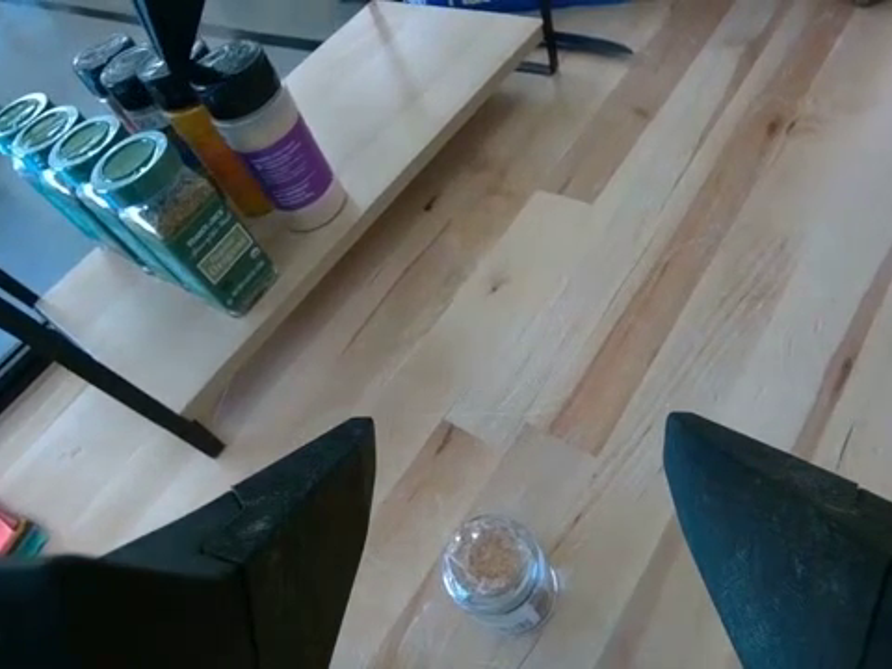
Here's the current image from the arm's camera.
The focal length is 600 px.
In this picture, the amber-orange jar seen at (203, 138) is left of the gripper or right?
left
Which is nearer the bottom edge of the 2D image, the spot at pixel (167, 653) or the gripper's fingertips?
the spot at pixel (167, 653)
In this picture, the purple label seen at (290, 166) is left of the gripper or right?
left
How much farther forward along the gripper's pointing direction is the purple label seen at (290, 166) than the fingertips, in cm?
28.3
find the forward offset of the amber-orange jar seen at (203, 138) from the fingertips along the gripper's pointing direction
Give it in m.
0.282
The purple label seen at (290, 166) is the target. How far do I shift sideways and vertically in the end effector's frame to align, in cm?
left by 11.3 / up by 3.0
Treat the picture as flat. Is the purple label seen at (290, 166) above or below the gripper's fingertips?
above
